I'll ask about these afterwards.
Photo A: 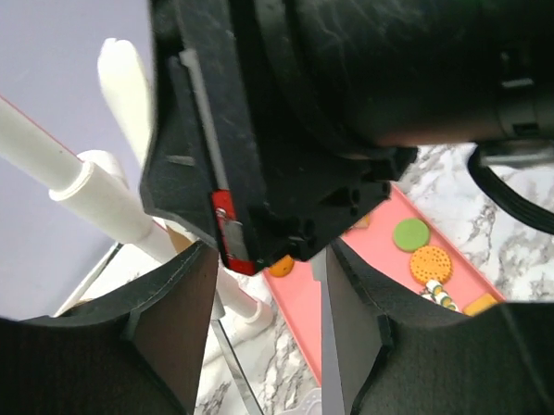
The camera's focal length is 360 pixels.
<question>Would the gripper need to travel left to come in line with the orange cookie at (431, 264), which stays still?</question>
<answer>no</answer>
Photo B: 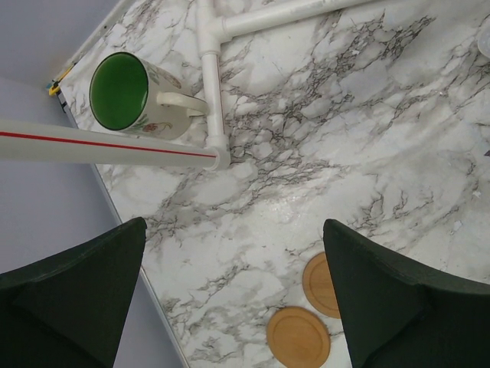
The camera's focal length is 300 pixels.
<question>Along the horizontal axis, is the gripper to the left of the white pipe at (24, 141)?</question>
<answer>no</answer>
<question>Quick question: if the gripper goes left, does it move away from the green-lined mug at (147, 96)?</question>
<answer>no</answer>
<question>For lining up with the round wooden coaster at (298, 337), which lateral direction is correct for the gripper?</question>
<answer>right</answer>
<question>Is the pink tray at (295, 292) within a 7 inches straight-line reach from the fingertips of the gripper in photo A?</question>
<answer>no</answer>
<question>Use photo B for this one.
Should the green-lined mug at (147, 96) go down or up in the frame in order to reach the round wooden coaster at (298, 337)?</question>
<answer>down</answer>
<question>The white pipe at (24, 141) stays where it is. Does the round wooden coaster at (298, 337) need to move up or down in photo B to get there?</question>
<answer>up</answer>
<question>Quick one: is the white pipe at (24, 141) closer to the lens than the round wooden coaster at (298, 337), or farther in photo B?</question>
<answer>closer</answer>
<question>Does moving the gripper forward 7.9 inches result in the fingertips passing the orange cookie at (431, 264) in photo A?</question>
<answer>yes</answer>
